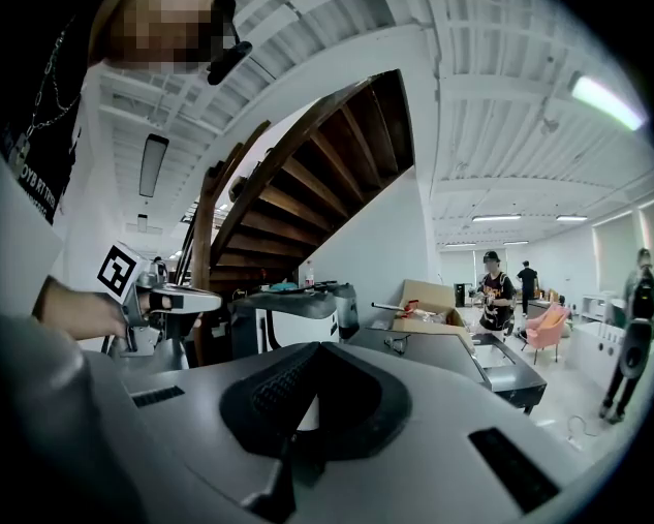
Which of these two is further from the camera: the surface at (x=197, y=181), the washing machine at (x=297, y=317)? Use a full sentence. Measured from the camera, the farther of the surface at (x=197, y=181) and the washing machine at (x=297, y=317) is the surface at (x=197, y=181).
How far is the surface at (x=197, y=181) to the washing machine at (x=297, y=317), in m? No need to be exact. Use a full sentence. A straight line from the surface at (x=197, y=181) to the washing machine at (x=297, y=317) would be 2.17 meters long.
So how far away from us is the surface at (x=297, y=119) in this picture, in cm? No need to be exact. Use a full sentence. The surface at (x=297, y=119) appears at a camera distance of 91 centimeters.
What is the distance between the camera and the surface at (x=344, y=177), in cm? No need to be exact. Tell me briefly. The surface at (x=344, y=177) sits 136 centimeters from the camera.
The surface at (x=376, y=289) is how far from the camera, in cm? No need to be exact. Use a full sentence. From where the picture was taken, the surface at (x=376, y=289) is about 187 centimeters away.
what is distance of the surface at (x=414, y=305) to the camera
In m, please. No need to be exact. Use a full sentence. The camera sees the surface at (x=414, y=305) at a depth of 1.16 meters.
